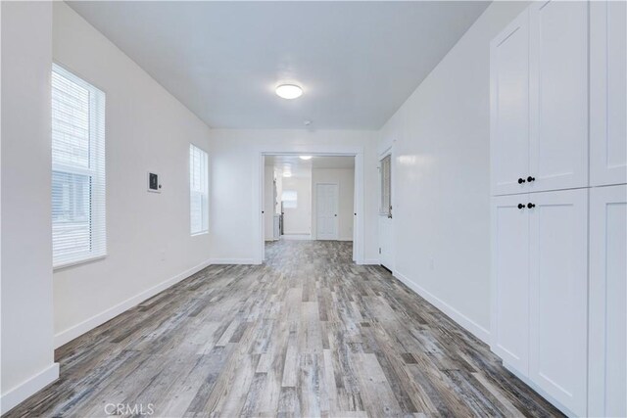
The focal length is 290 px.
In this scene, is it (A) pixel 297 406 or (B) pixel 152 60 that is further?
(B) pixel 152 60

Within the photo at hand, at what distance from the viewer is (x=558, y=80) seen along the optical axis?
1278mm

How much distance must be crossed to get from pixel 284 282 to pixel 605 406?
3194 mm

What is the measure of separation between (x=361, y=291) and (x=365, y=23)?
274 cm

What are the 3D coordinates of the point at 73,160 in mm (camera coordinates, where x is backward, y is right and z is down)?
(-2180, -1821, -372)

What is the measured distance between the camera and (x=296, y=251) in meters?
6.91

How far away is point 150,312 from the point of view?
105 inches

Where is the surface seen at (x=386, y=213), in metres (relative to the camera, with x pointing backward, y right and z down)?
(-4.69, 1.19, 0.08)

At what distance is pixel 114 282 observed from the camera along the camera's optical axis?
8.39 ft

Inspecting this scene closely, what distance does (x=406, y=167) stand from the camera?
3.79 meters

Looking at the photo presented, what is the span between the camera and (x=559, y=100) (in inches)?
50.2

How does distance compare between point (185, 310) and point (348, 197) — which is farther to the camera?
point (348, 197)

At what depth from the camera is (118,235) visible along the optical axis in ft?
8.54

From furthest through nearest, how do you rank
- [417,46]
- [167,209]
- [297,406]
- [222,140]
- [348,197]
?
1. [348,197]
2. [222,140]
3. [167,209]
4. [417,46]
5. [297,406]

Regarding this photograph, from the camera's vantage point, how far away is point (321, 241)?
916cm

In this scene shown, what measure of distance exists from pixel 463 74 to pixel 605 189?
170cm

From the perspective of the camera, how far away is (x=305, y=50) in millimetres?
2592

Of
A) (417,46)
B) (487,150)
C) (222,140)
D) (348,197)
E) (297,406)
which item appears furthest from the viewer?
(348,197)

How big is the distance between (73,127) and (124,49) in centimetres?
95

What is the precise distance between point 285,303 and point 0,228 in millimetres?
2190

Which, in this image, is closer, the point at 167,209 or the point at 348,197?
the point at 167,209

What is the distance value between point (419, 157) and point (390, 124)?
134 cm

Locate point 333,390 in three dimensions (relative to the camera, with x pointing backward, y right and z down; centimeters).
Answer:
(-152, 11, 96)
